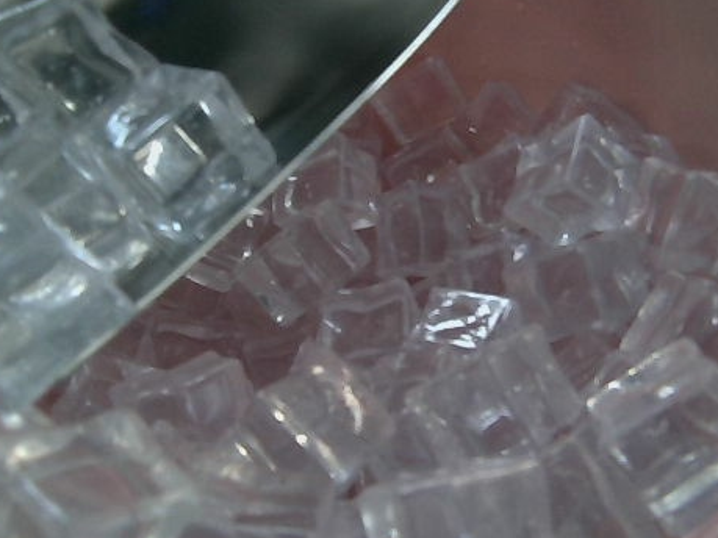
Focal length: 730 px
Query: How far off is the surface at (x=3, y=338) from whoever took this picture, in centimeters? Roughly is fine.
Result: About 13 cm
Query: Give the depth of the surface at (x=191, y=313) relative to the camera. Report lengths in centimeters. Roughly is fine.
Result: About 21 cm
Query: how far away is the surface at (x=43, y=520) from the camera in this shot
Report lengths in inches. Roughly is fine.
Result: About 5 in
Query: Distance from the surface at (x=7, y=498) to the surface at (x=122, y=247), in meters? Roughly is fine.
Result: About 0.05 m
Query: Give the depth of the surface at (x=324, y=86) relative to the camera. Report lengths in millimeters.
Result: About 151 mm
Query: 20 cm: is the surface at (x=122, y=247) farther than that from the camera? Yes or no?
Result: No
